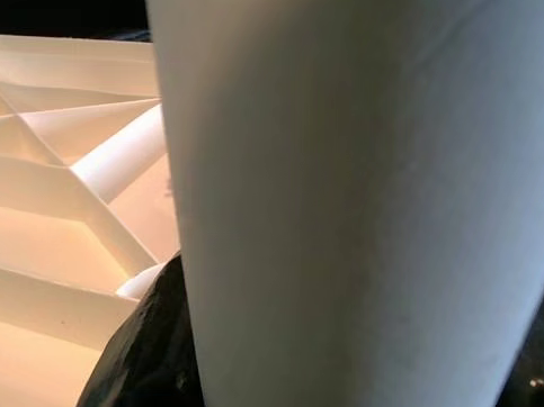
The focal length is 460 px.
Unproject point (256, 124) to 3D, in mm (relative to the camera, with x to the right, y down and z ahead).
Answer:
(-2, -9, 50)

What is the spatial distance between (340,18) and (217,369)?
43mm

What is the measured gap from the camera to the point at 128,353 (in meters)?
0.061

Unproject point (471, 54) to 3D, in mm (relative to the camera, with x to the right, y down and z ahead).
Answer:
(19, -15, 44)

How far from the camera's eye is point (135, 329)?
6.5 cm

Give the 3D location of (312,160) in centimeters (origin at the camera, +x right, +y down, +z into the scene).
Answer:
(0.4, -0.5, 4.9)

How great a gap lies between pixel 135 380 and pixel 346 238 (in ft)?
0.106

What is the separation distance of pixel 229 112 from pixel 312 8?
1.5 centimetres

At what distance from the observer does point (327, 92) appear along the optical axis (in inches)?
1.82

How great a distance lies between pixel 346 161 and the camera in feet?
0.160

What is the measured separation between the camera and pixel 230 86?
0.050m

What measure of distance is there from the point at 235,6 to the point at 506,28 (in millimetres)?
27

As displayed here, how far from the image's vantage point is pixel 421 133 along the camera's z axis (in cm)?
4.7

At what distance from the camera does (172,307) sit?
0.219 ft

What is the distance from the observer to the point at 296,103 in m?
0.047

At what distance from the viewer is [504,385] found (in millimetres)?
56

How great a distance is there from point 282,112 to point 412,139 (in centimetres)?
1.4
